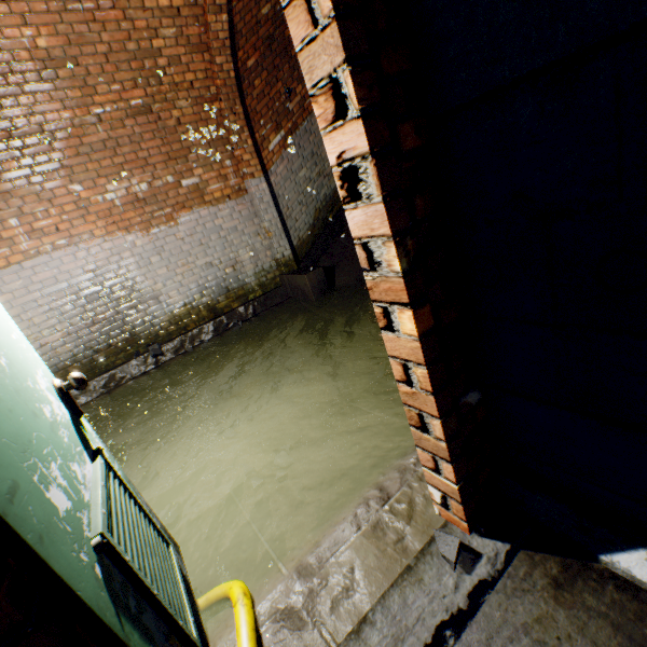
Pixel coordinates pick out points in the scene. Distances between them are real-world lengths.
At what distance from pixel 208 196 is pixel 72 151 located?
1.66 m

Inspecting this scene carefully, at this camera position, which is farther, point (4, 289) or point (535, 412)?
point (4, 289)

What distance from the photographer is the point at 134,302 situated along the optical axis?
4.97m

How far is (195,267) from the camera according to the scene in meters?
5.36

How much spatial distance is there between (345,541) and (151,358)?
437cm

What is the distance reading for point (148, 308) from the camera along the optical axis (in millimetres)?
5072

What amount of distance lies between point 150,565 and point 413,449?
1.42 meters

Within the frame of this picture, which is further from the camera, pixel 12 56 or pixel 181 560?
pixel 12 56

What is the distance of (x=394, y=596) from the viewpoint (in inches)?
52.1

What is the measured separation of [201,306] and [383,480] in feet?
14.4

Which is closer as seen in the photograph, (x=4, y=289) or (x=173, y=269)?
(x=4, y=289)

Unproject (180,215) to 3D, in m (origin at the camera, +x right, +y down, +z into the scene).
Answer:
(-2.09, -1.58, 5.15)

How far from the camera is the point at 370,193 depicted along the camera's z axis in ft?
3.23

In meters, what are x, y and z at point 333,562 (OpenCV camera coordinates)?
(0.05, 1.08, 1.54)

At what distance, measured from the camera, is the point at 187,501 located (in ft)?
9.67

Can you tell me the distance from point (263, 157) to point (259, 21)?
176 cm

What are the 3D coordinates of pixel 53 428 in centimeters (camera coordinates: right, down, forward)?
(-91, 36, 118)

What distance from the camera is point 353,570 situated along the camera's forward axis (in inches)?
57.9

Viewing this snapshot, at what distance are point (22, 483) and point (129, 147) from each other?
5015mm

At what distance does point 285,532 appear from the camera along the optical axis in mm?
2036

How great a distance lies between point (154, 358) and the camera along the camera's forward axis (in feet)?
16.7

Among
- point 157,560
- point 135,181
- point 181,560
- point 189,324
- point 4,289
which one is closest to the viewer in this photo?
point 157,560

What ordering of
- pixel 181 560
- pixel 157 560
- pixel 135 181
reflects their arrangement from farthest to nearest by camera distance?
pixel 135 181 > pixel 181 560 > pixel 157 560
